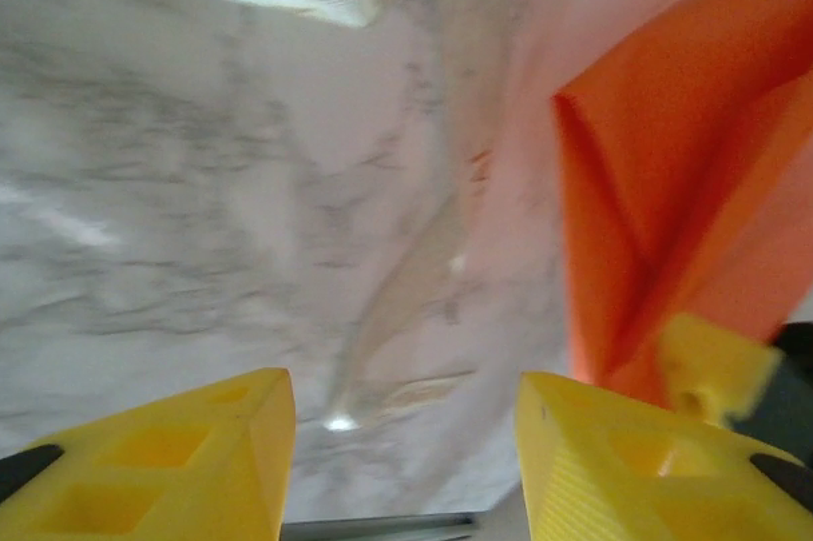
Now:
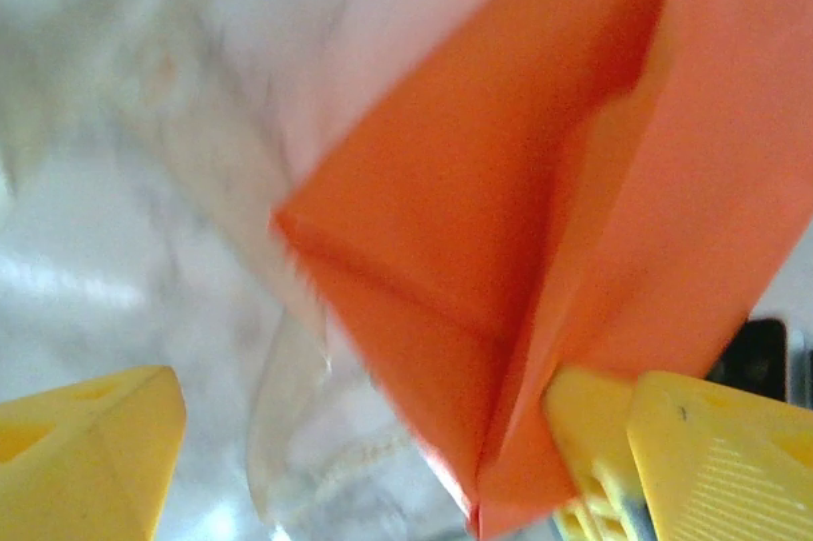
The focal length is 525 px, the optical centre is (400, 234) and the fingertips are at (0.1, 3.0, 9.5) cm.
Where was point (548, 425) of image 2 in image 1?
[656, 351]
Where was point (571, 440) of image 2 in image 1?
[679, 363]
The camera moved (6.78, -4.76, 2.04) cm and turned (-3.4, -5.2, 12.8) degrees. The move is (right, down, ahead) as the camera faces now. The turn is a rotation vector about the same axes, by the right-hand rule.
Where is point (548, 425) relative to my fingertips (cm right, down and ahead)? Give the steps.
Match in image 1: (656, 351)
Lens distortion: small
Corrected for the turn = (656, 351) rotated by (3.4, 5.2, -12.8) degrees = (732, 257)
Parallax in x = 732 - 548 = 184 px
Pixels from centre = 732 - 400 = 332 px
Depth = (focal length · move right - pixels from centre · move ahead) / parallax = (525 · 6.78 - 332 · 2.04) / 184 = (3559.5 - 677.28) / 184 = 2882.22 / 184 = 15.7 cm
Right of the camera = (x - centre x) · depth / focal length = (548 - 400) · 15.7 / 525 = 4.4 cm
Down from the camera = (y - centre y) · depth / focal length = (425 - 234) · 15.7 / 525 = 5.7 cm
From the fingertips = (right, down, depth) - fingertips = (4.4, 5.7, 15.7) - (0.1, 3.0, 9.5) = (4.3, 2.7, 6.2) cm
Would closing now pinch that exact spot? no
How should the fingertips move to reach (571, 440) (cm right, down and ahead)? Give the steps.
Match in image 1: (679, 363)
Lens distortion: small
Corrected for the turn = (679, 363) rotated by (3.4, 5.2, -12.8) degrees = (760, 264)
Parallax in x = 760 - 571 = 189 px
Pixels from centre = 760 - 400 = 360 px
Depth = (focal length · move right - pixels from centre · move ahead) / parallax = (525 · 6.78 - 360 · 2.04) / 189 = (3559.5 - 734.4) / 189 = 2825.1 / 189 = 14.9 cm
Right of the camera = (x - centre x) · depth / focal length = (571 - 400) · 14.9 / 525 = 4.9 cm
Down from the camera = (y - centre y) · depth / focal length = (440 - 234) · 14.9 / 525 = 5.8 cm
From the fingertips = (right, down, depth) - fingertips = (4.9, 5.8, 14.9) - (0.1, 3.0, 9.5) = (4.8, 2.8, 5.4) cm
Would closing now pinch that exact spot? no
